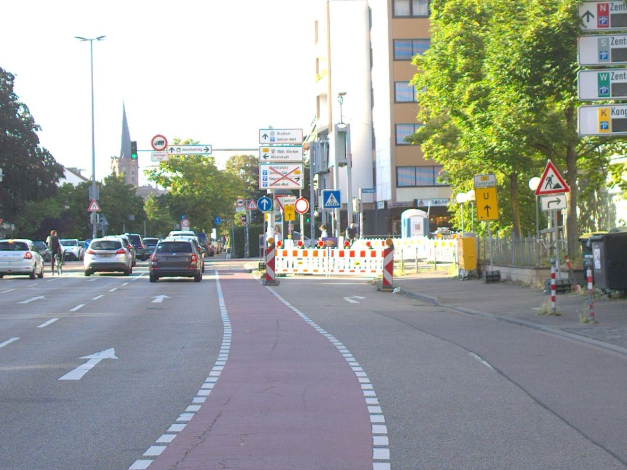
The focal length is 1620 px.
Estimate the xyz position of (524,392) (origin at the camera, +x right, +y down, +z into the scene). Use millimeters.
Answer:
(2036, 1510, 15629)

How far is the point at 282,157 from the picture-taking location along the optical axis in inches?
2783

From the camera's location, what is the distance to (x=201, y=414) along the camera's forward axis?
1367 cm

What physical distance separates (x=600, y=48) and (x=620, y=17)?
61cm

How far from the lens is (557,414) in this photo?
13870 millimetres

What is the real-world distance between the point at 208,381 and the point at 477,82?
2551 cm

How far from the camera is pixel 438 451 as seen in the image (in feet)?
37.4

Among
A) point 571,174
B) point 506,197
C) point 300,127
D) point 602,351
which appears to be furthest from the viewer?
point 300,127

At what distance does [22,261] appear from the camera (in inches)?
2322

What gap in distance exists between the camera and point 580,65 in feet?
89.8

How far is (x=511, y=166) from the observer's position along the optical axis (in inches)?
1963

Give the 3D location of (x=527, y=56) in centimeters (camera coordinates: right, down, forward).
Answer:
(363, -301, 2752)

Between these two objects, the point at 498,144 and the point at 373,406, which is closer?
the point at 373,406

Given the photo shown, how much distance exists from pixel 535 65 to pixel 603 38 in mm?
1271

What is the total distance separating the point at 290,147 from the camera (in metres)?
70.7

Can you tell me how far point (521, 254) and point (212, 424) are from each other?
33.0 metres

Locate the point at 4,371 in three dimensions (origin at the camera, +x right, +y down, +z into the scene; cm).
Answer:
(-341, 150, 1782)

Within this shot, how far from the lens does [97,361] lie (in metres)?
19.1

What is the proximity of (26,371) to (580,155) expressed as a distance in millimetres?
26663

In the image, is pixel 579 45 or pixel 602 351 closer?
pixel 602 351

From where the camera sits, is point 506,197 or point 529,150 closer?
point 529,150

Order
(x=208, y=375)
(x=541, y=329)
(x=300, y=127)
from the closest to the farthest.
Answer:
1. (x=208, y=375)
2. (x=541, y=329)
3. (x=300, y=127)

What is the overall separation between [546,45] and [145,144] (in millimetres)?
44170
